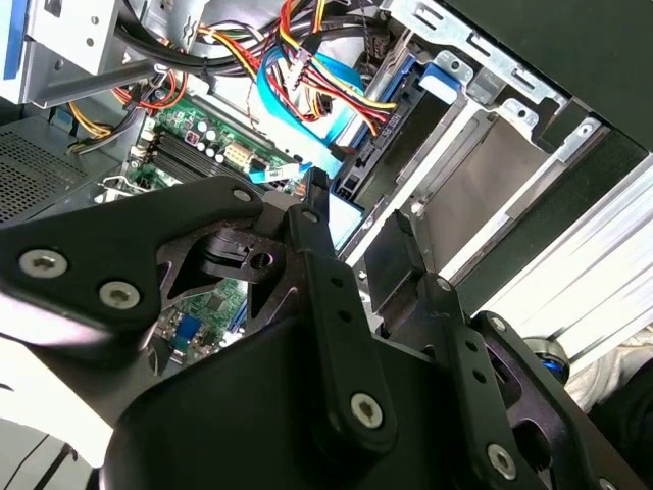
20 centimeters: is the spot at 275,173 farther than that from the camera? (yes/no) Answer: yes
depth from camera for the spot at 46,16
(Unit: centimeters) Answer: Approximately 17.3 centimeters.
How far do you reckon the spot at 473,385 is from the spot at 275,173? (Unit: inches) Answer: 9.5 inches
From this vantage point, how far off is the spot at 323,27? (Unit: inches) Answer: It's roughly 9.6 inches from the lens.
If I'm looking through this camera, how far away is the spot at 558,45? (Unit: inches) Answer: 5.7 inches, roughly.
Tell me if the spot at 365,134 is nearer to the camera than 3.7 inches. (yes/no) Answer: no
